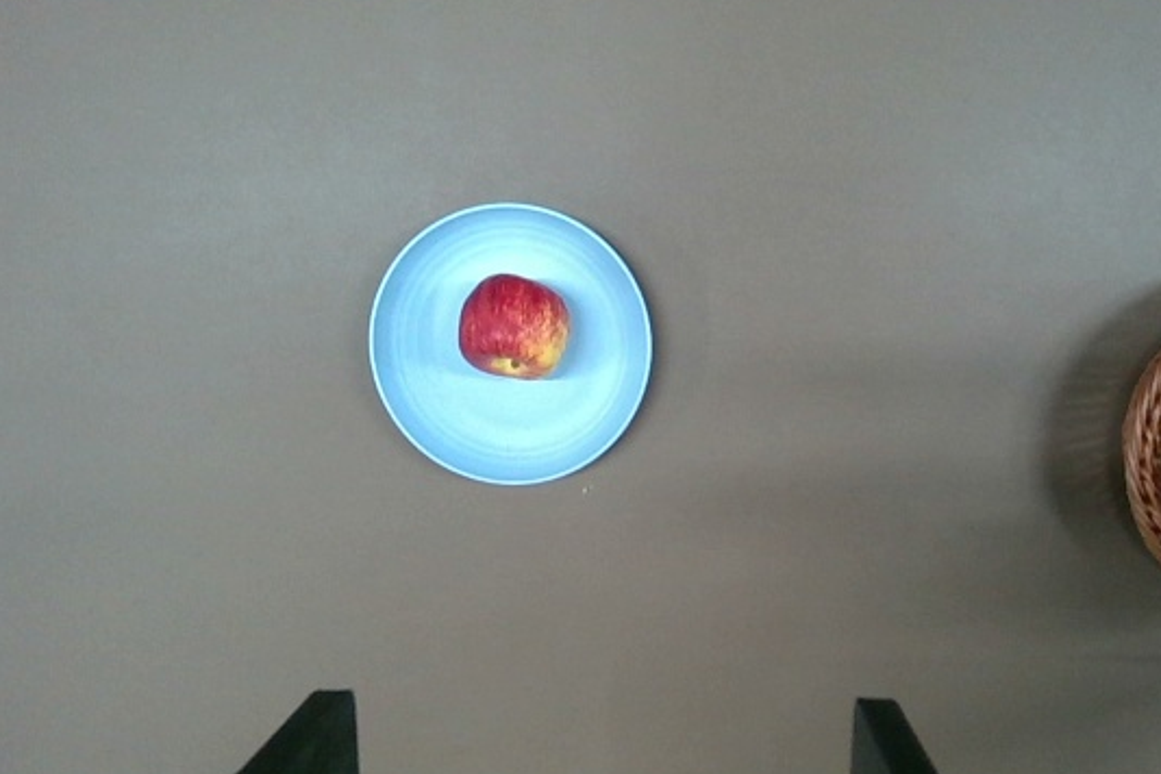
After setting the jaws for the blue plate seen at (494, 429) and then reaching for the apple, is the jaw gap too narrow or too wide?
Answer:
too wide
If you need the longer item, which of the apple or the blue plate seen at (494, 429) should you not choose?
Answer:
the apple
